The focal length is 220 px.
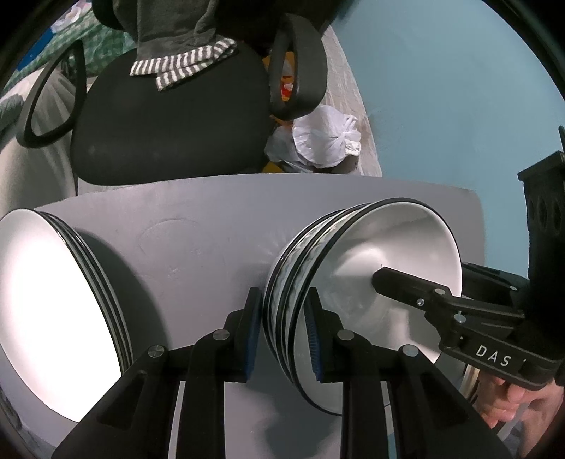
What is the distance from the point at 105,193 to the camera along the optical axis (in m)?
0.125

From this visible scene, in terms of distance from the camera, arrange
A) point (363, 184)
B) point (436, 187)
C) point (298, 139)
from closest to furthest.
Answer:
1. point (363, 184)
2. point (436, 187)
3. point (298, 139)

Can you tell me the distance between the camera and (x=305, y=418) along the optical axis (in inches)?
6.53

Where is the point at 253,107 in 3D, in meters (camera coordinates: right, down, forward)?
(-0.058, -0.264, 0.380)

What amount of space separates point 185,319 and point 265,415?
123 mm

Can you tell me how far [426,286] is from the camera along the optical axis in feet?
0.332

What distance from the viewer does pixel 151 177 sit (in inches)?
13.79

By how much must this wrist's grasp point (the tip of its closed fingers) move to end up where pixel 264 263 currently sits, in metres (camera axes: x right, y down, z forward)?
(-0.012, -0.016, 0.029)

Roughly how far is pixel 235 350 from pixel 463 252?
330mm

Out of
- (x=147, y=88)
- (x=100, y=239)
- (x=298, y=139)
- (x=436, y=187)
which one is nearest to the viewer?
(x=100, y=239)

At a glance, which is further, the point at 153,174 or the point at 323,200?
the point at 153,174

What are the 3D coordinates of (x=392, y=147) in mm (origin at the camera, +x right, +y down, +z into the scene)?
(288, -237, 477)

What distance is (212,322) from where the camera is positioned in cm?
14.7

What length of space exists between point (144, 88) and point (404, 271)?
1.796 ft

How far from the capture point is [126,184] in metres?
0.345

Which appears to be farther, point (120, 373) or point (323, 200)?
point (323, 200)

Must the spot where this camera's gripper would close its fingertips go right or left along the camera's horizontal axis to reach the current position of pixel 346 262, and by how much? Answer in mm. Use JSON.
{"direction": "right", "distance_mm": 43}

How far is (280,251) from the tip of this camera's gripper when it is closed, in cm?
4.1

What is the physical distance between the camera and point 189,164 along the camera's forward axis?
1.183ft

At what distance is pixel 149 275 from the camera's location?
0.444ft

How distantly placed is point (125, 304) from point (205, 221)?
0.092 metres

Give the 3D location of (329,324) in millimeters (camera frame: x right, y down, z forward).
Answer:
(20, 37, 85)

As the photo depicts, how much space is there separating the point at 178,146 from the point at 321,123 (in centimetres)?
39.5

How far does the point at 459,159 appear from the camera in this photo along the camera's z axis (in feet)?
0.971

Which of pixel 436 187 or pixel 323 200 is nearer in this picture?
pixel 323 200

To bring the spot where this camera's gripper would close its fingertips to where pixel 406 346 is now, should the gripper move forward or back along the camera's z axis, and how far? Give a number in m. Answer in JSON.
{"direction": "back", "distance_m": 0.065}

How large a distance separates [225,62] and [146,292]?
1.620 ft
